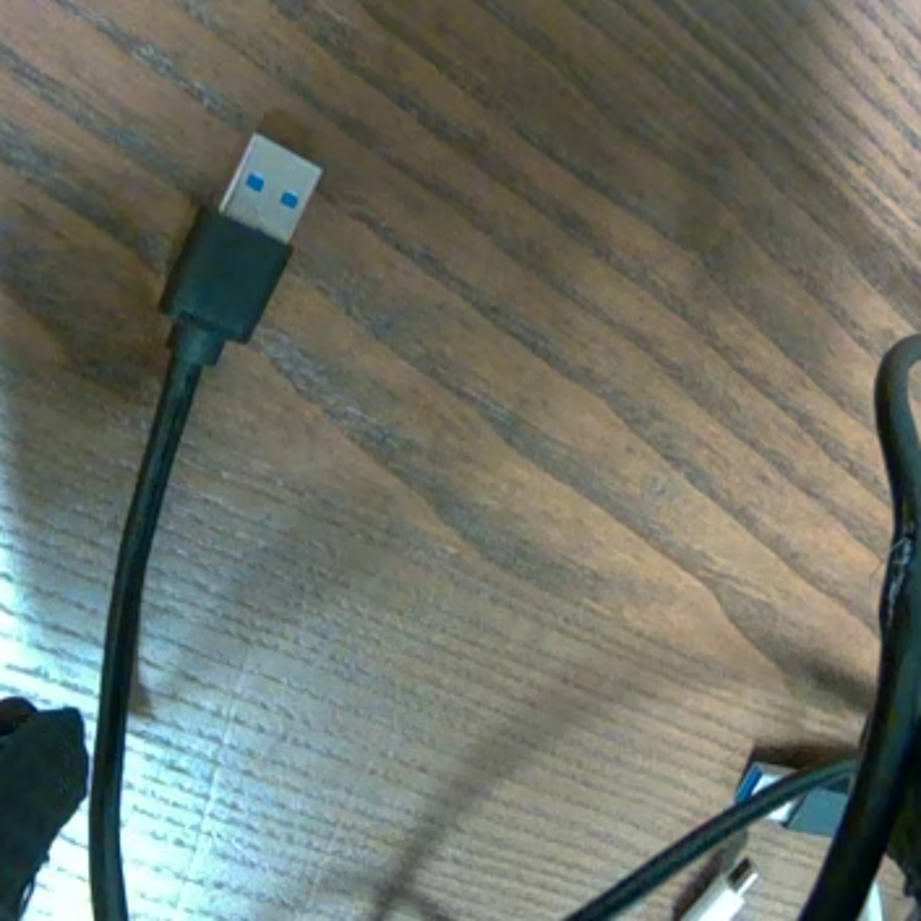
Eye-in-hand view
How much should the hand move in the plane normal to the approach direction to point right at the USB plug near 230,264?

3.7 cm to the left and 4.1 cm up

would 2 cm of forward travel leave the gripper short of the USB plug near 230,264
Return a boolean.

true

